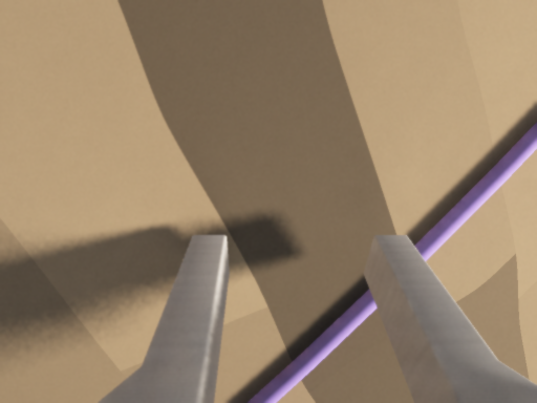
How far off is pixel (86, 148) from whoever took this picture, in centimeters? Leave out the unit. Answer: 7.2
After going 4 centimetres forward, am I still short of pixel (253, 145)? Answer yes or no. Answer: No.
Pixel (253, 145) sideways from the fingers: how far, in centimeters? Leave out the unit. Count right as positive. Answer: -1.3
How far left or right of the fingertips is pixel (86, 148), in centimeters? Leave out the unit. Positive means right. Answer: -5.4
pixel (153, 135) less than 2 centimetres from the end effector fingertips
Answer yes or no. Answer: No.
